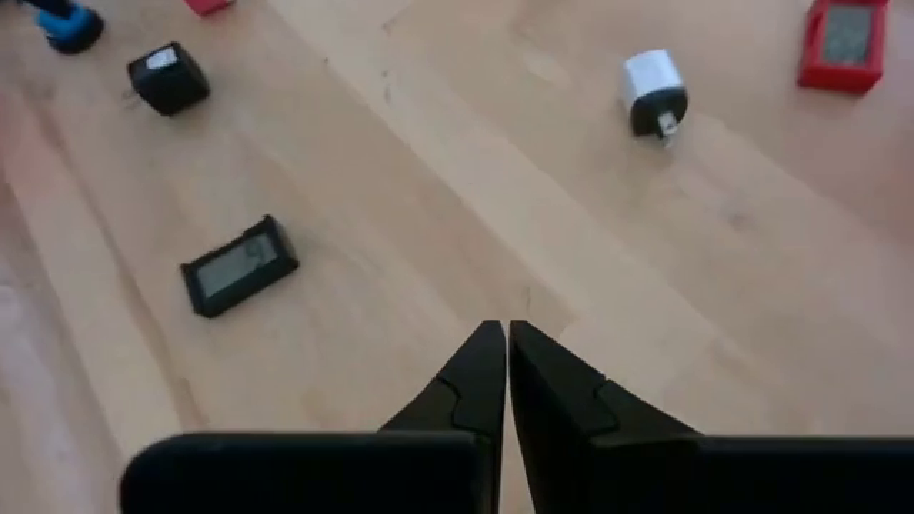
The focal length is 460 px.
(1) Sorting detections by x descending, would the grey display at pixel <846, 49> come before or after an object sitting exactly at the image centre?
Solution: before
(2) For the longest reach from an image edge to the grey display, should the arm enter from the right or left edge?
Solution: left
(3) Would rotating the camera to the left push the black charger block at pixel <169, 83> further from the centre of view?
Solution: no
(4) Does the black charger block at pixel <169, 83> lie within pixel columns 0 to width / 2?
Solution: yes
